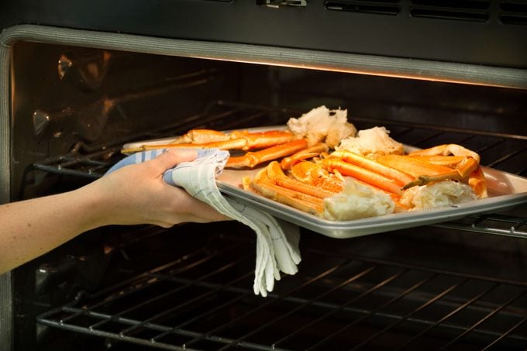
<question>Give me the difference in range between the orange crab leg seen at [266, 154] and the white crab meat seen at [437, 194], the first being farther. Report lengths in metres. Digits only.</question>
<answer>0.21</answer>
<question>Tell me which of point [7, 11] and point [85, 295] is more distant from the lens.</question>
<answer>point [85, 295]</answer>
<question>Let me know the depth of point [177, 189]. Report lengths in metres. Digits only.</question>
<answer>1.33</answer>
